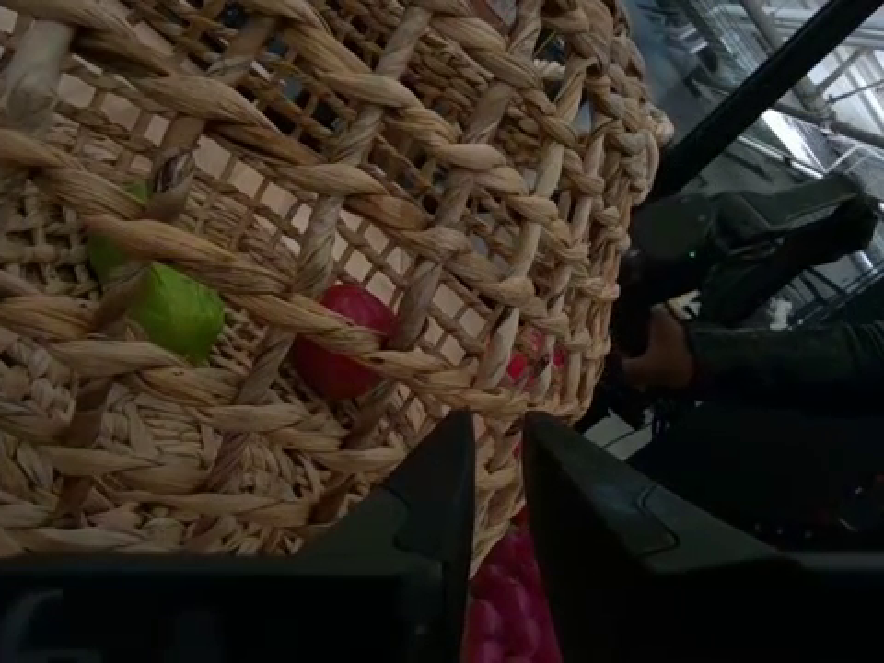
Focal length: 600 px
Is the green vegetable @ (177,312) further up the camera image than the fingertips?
yes
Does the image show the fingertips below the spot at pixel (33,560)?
no
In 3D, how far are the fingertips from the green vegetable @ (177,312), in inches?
7.9
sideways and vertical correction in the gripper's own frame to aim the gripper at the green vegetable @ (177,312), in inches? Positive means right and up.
[-5.1, -0.9]
